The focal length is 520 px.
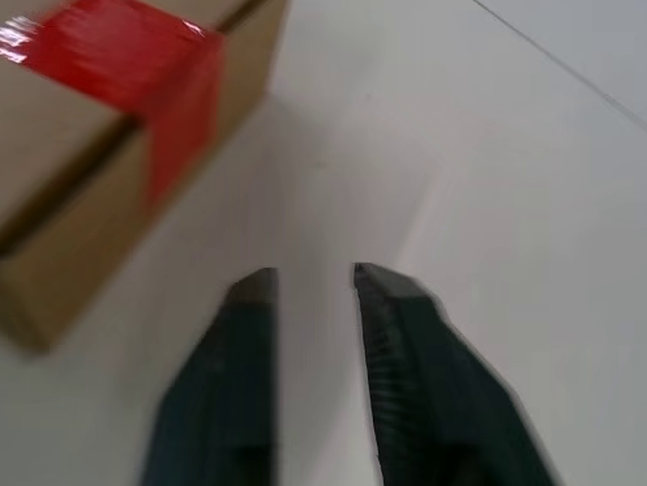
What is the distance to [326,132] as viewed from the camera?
0.769 ft

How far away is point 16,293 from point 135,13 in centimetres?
10.1

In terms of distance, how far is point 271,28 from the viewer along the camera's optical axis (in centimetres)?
21.0

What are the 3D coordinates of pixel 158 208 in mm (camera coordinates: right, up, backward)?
(-61, 13, -187)

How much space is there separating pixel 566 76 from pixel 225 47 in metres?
0.205

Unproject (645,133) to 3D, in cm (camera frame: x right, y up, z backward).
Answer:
(16.3, 5.6, -27.3)

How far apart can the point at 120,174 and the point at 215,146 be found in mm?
71

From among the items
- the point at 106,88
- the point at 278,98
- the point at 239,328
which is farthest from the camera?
the point at 278,98

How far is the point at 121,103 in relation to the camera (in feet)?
0.471

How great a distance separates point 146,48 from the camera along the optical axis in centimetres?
16.0

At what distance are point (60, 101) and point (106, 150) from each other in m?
0.020

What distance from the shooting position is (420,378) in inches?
2.56

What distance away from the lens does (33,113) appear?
135 mm

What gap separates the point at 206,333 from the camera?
7.0 centimetres

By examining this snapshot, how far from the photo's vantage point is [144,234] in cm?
18.5

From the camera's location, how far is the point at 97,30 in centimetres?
16.0

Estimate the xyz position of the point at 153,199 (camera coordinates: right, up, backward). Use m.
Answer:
(-0.059, 0.015, -0.178)

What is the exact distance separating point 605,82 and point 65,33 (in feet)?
0.901

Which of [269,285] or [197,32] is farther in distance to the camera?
[197,32]

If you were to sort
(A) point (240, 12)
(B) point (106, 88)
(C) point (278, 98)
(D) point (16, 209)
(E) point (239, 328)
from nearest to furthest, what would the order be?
(E) point (239, 328), (D) point (16, 209), (B) point (106, 88), (A) point (240, 12), (C) point (278, 98)

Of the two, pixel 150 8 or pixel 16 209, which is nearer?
pixel 16 209
